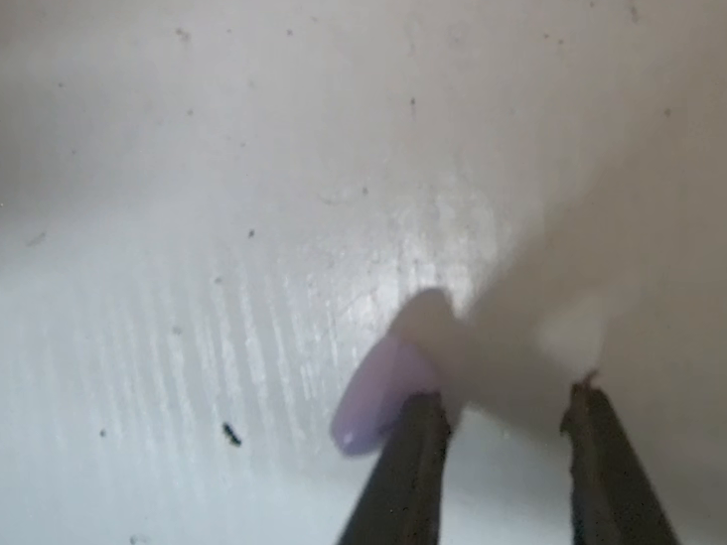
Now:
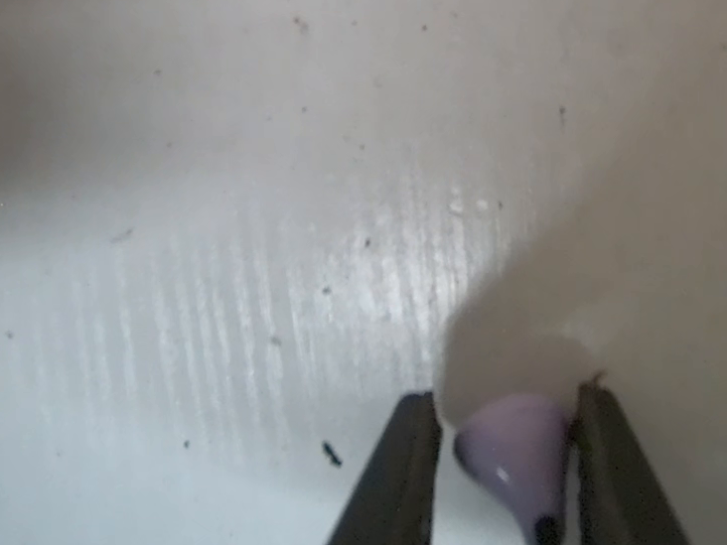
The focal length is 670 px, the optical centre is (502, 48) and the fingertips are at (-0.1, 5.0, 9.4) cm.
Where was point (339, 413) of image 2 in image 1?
[239, 395]
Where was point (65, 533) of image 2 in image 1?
out of view
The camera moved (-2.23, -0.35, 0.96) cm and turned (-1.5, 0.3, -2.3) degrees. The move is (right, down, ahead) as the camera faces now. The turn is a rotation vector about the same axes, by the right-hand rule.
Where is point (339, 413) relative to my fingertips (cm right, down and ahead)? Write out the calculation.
Same point in image 1: (239, 395)
Lens distortion: small
With the camera's turn undone = (239, 395) rotated by (1.5, -0.3, 2.3) degrees = (225, 363)
Parallax in x = 225 - 339 = -114 px
Pixels from centre = 225 - 502 = -277 px
Depth = (focal length × move right - pixels from centre × move ahead) / parallax = (670 × (-2.23) - (-277) × 0.96) / (-114) = (-1494.1 - (-265.92)) / (-114) = -1228.18 / (-114) = 10.8 cm
Right of the camera ≈ -2.6 cm
Down from the camera ≈ 5.6 cm
Offset = (right, down, depth) - fingertips = (-2.6, 5.6, 10.8) - (-0.1, 5.0, 9.4) = (-2.5, 0.6, 1.4) cm
Between the fingers? maybe
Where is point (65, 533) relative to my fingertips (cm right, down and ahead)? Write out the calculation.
Same point in image 1: out of view, so can't triangulate
Estimated depth ≈ 12.3 cm
Right of the camera ≈ -8.1 cm
Down from the camera ≈ 8.4 cm
Offset = (right, down, depth) - fingertips = (-8.1, 8.4, 12.3) - (-0.1, 5.0, 9.4) = (-8.0, 3.4, 2.9) cm
Between the fingers? no
